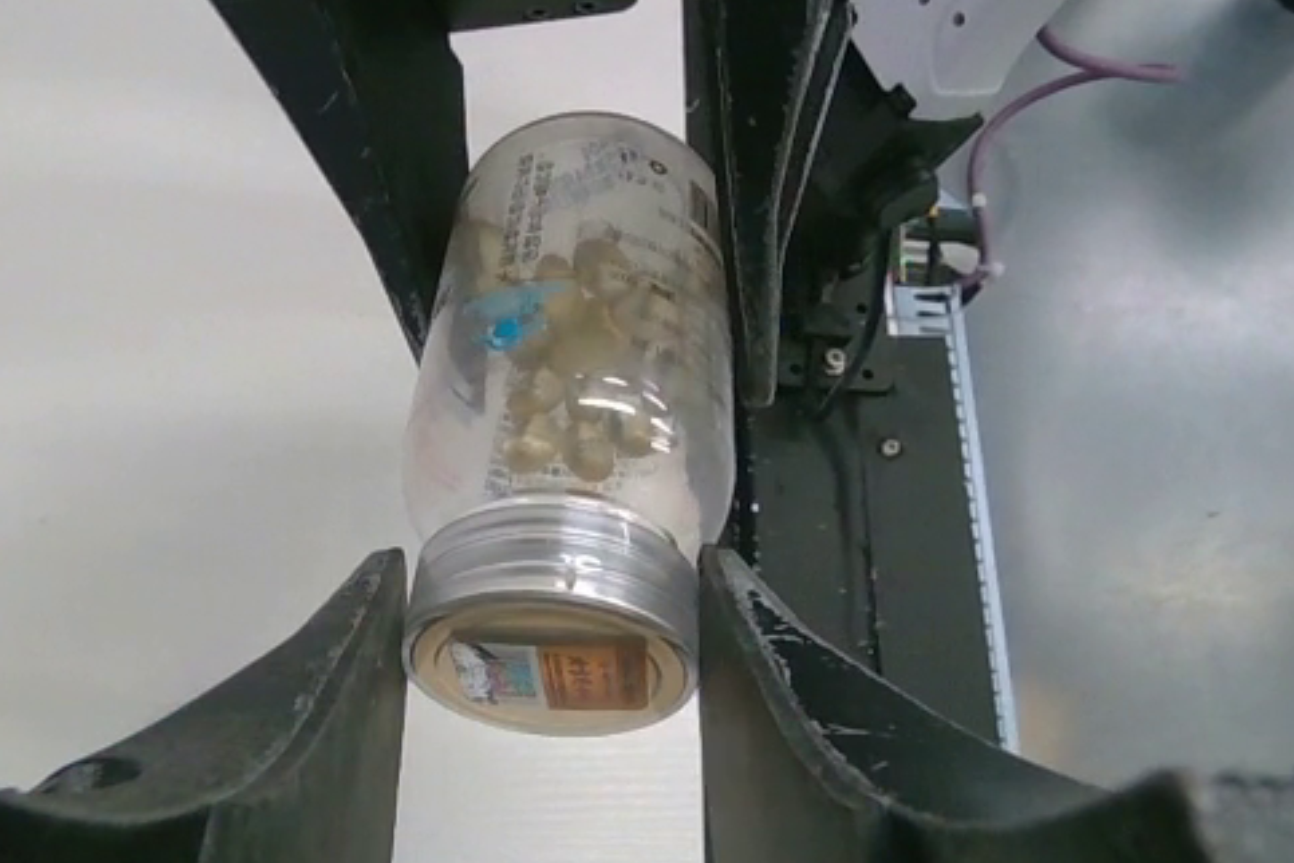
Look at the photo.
Does the translucent vial near 569,440 surpass 70 mm in width? Return a boolean. -> False
Estimate the distance between the camera and the translucent vial near 569,440. Use millimeters. Roughly is fine. -> 142 mm
